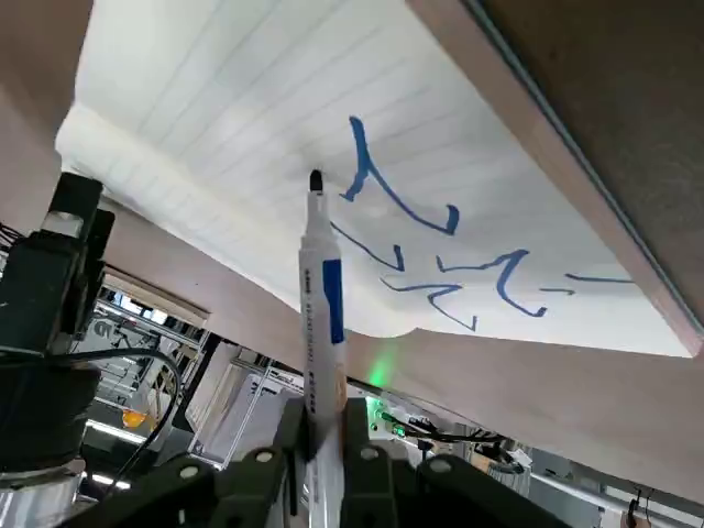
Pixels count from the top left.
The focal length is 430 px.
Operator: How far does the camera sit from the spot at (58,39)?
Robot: 5.7 inches from the camera.
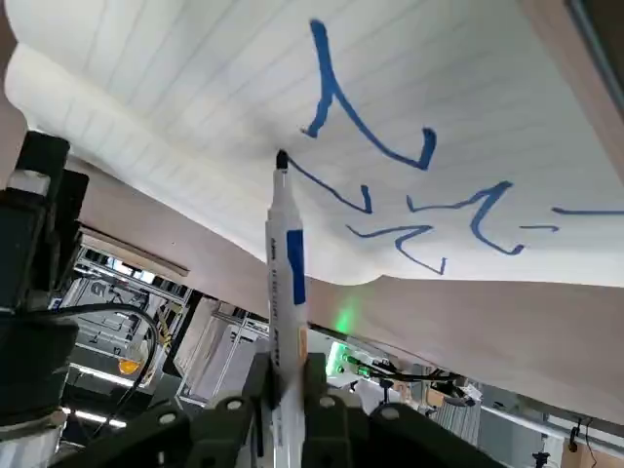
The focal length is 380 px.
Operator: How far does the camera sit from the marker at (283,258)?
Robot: 5.0 inches from the camera.
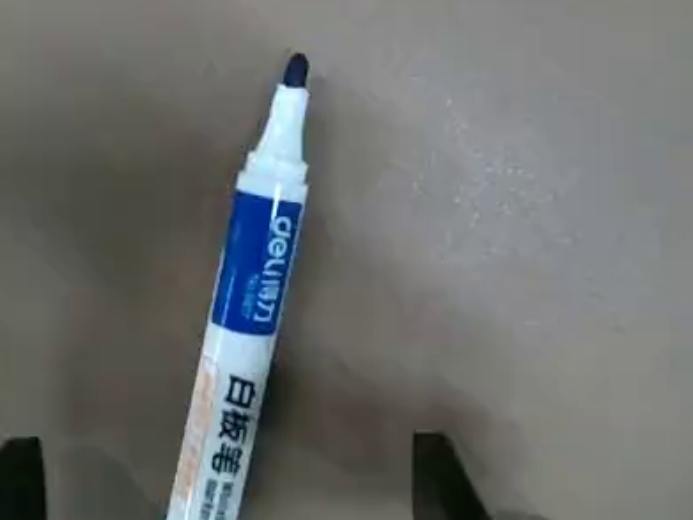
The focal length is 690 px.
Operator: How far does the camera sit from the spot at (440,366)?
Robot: 6.2 inches from the camera.
